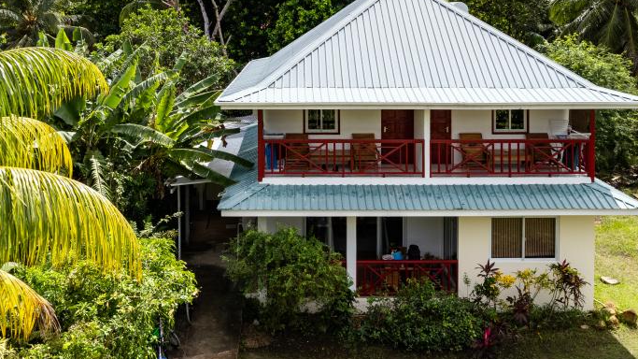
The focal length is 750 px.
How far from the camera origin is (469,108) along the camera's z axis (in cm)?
1757

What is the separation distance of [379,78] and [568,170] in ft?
15.9

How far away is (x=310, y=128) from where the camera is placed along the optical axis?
19445 mm

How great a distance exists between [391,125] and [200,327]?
716cm

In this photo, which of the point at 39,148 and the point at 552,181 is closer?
the point at 39,148

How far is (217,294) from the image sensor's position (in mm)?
18461

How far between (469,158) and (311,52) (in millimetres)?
4609

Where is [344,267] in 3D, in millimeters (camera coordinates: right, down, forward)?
(552, 1950, 16707)

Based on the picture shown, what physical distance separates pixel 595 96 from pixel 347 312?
736 centimetres

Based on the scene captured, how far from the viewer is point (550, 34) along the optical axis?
45.9 metres

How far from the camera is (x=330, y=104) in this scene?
16.3m

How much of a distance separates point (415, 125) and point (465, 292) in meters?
4.58

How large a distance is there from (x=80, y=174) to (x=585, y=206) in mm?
11356

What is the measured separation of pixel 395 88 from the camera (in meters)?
17.5

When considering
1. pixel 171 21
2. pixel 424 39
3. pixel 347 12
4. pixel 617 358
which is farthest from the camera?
pixel 171 21

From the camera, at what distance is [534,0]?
134 ft

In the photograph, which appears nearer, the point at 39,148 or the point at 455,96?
the point at 39,148

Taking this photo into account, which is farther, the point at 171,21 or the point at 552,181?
the point at 171,21

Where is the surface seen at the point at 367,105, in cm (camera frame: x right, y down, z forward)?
(105, -162, 1635)

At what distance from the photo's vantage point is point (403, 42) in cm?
1899

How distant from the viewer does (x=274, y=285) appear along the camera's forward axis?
1555 cm

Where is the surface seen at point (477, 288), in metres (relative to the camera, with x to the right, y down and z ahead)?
(3.50, 2.40, 16.85)

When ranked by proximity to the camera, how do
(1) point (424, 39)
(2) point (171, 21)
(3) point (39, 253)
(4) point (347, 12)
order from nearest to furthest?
(3) point (39, 253)
(1) point (424, 39)
(4) point (347, 12)
(2) point (171, 21)
